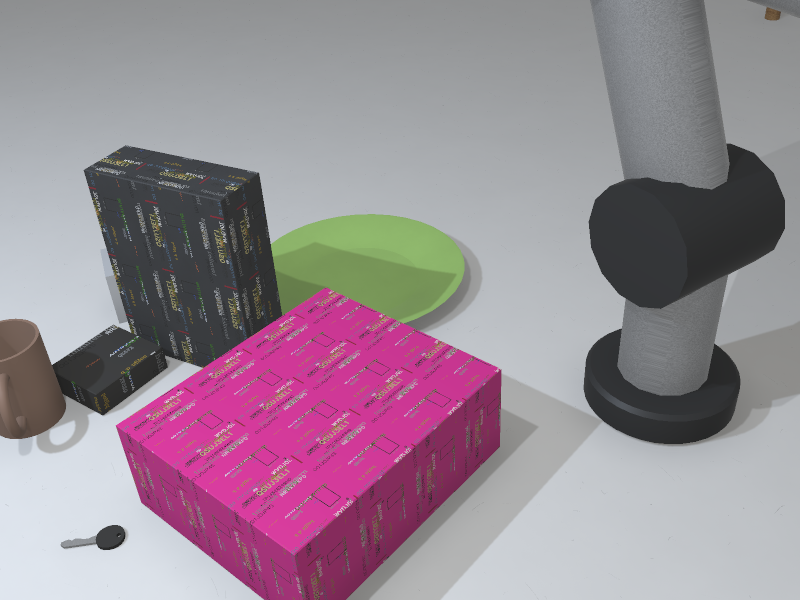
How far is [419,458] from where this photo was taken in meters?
0.660

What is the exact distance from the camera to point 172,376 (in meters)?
0.875

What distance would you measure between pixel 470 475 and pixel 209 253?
0.307m

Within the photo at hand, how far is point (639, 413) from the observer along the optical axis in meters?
0.750

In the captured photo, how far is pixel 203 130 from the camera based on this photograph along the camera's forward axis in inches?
54.30

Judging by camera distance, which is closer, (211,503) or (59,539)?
(211,503)

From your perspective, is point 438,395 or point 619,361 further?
point 619,361

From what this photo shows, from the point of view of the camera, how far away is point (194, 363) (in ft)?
2.906

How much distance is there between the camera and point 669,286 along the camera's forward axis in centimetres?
66.6

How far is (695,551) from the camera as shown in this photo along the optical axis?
2.190 ft

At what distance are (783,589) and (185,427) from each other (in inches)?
18.50

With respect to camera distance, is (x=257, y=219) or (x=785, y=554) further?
(x=257, y=219)

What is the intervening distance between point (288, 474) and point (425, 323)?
0.332 m

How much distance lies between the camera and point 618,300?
943 millimetres

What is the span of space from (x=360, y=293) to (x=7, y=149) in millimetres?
731

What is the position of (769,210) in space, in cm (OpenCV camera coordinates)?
(29.2, -7.1, 67.8)

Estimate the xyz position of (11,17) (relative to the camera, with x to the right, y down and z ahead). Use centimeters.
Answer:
(-88.6, -64.5, 195.6)
